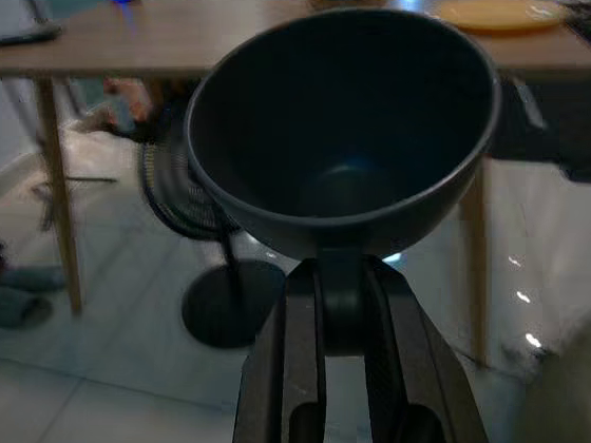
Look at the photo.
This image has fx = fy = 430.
Operator: Which is more close to camera, the spot at pixel (225, 104) or the spot at pixel (67, 184)?
Robot: the spot at pixel (225, 104)
Operator: Which has the lower depth value, the spot at pixel (64, 223) or the spot at pixel (478, 261)?
Robot: the spot at pixel (478, 261)
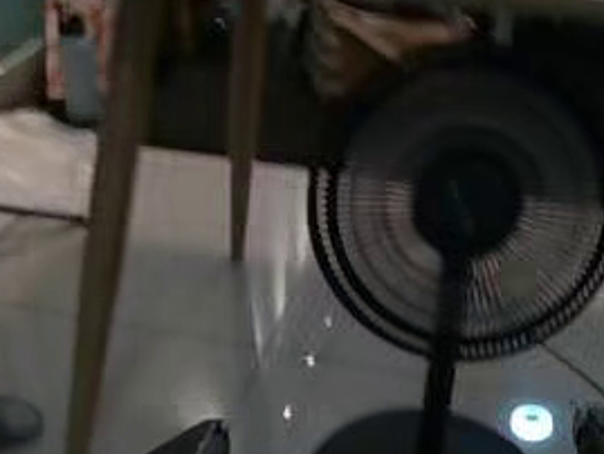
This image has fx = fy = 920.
Operator: Which is more close to camera, the spot at pixel (519, 207) or the spot at pixel (218, 432)?
Robot: the spot at pixel (218, 432)
Operator: Which has the lower depth value, the spot at pixel (174, 405) or the spot at pixel (445, 79)?
Robot: the spot at pixel (445, 79)
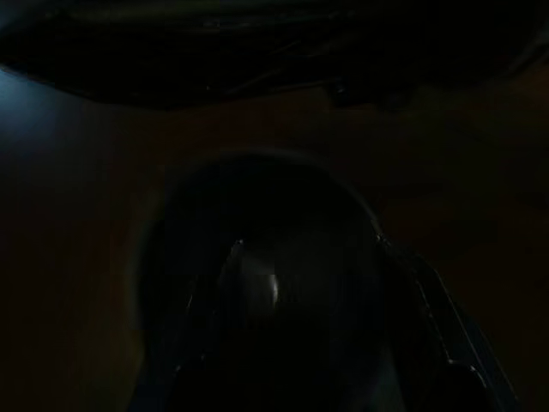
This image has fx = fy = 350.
Operator: Which has the lower depth value, the spot at pixel (173, 378) or the spot at pixel (411, 256)?
Robot: the spot at pixel (173, 378)
